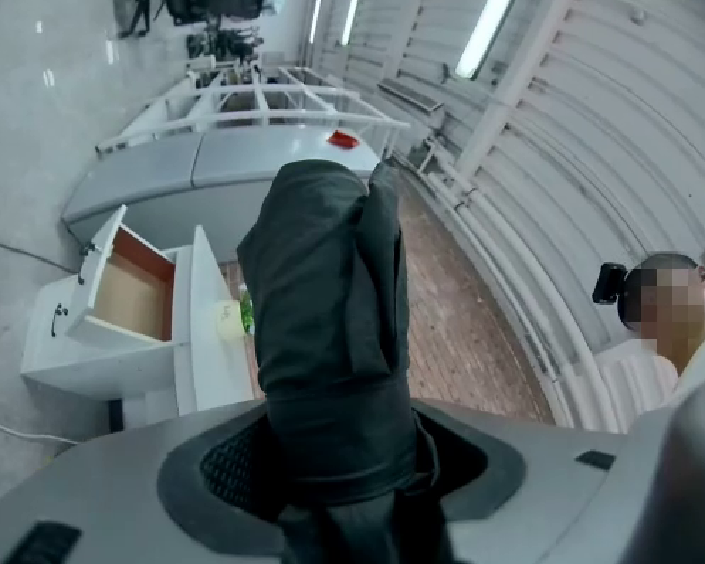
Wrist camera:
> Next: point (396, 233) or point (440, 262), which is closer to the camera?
point (396, 233)
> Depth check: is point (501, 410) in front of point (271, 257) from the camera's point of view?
no
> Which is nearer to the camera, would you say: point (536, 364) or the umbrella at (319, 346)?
umbrella at (319, 346)
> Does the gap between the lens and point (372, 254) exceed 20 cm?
no
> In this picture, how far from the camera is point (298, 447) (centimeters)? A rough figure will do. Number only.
7
